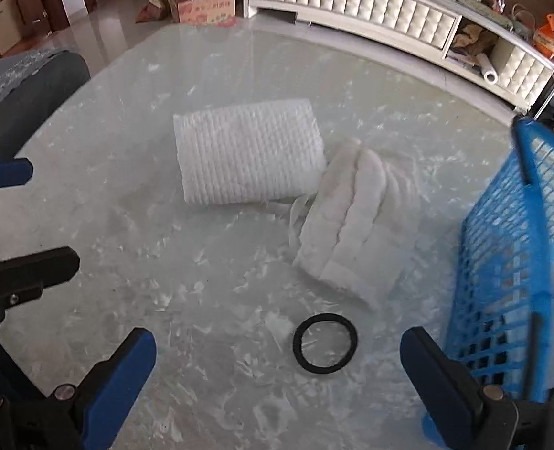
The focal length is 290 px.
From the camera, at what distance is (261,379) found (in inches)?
7.33

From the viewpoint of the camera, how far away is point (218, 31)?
43.5 centimetres

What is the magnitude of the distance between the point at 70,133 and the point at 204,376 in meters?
0.34

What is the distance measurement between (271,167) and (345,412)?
0.20 m

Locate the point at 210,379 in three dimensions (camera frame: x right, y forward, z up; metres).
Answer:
(-0.048, 0.184, -0.109)

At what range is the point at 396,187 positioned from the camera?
9.61 inches

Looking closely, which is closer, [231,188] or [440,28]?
[231,188]

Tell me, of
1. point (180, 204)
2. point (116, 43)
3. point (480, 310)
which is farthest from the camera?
point (116, 43)

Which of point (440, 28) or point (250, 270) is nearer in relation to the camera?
point (250, 270)

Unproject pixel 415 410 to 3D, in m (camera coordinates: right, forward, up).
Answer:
(0.107, 0.173, -0.140)

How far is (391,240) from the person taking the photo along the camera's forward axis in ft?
0.74

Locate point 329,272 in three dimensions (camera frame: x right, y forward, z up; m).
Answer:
(0.039, 0.211, -0.034)

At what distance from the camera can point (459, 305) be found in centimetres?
19.9

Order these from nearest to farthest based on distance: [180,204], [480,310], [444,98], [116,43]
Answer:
1. [480,310]
2. [180,204]
3. [444,98]
4. [116,43]

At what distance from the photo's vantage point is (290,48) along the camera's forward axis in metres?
0.40

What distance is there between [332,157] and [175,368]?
238 millimetres

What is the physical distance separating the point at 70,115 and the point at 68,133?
0.04m

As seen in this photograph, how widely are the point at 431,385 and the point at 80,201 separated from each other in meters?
0.32

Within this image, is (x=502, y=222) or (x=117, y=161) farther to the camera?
(x=117, y=161)

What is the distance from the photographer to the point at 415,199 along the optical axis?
9.71 inches

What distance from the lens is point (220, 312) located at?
20.9cm

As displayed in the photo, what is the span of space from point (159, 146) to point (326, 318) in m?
0.24

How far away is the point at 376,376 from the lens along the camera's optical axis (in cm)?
18.8
